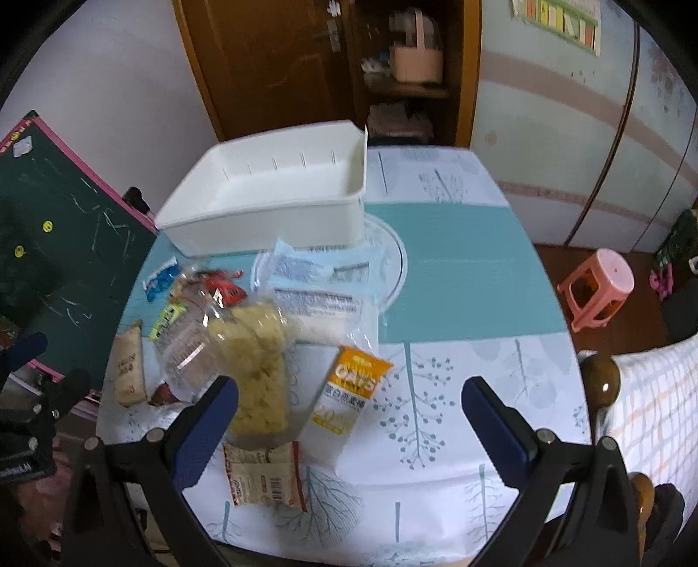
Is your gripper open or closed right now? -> Open.
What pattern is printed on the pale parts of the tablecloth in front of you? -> Trees and branches.
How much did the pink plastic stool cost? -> Can't tell from the photo.
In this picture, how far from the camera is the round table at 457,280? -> About 30.4 centimeters.
